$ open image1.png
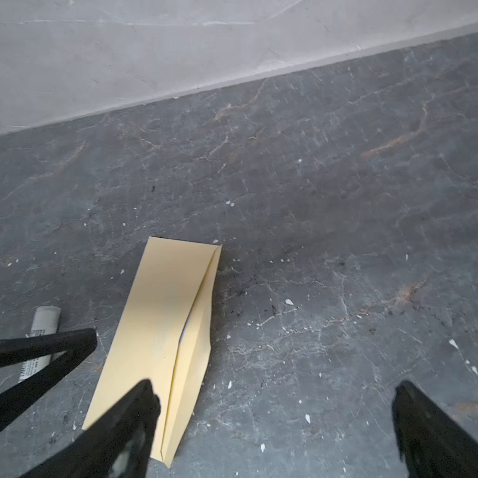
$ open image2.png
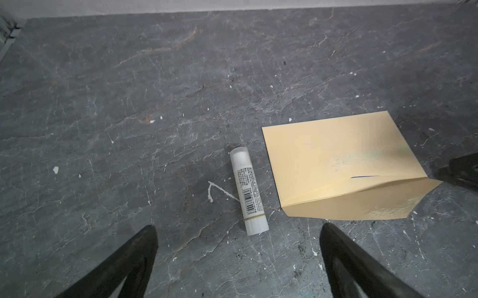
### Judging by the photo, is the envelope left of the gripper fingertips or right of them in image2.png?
right

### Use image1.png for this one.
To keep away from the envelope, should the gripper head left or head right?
right

